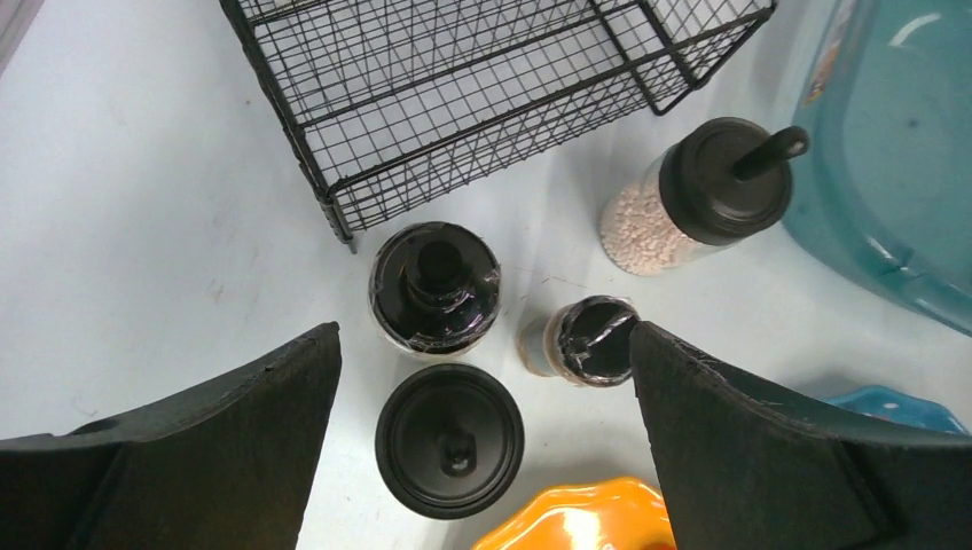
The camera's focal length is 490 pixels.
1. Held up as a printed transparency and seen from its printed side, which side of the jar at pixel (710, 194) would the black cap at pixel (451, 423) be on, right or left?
left
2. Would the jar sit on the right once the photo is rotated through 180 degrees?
no
